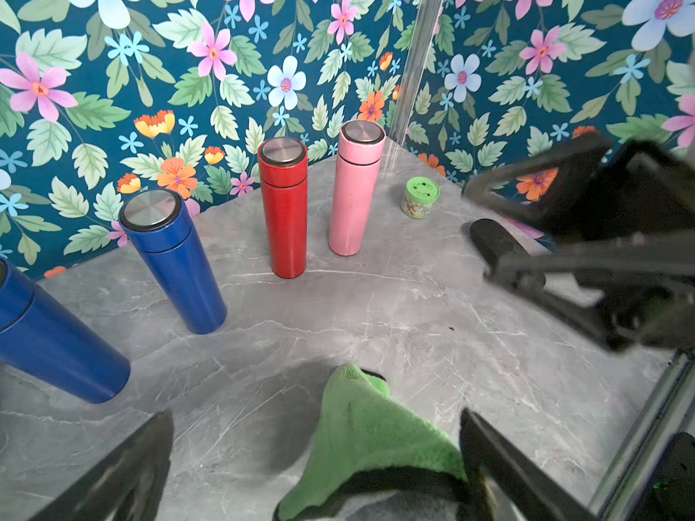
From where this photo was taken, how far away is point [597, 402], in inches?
About 18.0 inches from the camera.
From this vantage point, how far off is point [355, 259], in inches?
That's 22.2 inches.
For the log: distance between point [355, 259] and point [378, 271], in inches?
My estimate is 1.9 inches.
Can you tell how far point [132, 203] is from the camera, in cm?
The camera is 28.1 centimetres from point [132, 203].
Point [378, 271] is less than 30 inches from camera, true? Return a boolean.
true
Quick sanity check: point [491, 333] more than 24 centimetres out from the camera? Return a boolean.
true
